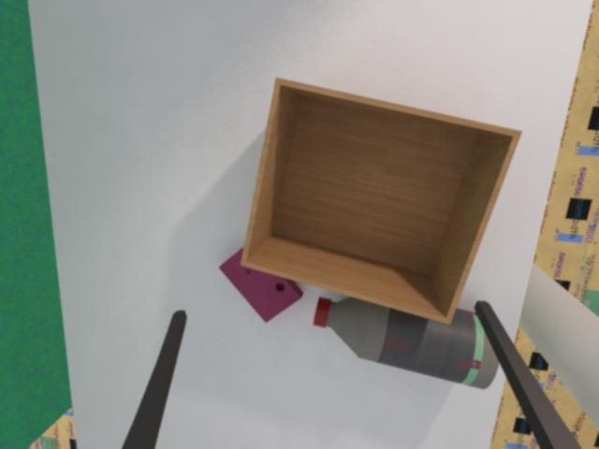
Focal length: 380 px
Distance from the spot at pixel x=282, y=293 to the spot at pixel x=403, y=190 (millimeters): 168
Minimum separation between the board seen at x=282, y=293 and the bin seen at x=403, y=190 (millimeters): 14
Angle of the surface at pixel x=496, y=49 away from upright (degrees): 90
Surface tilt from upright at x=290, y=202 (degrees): 90
